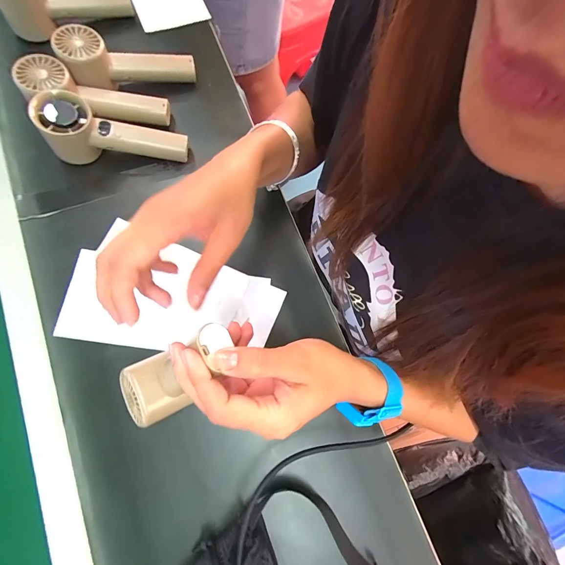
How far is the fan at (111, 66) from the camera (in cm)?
39.0
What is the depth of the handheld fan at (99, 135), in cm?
36.6
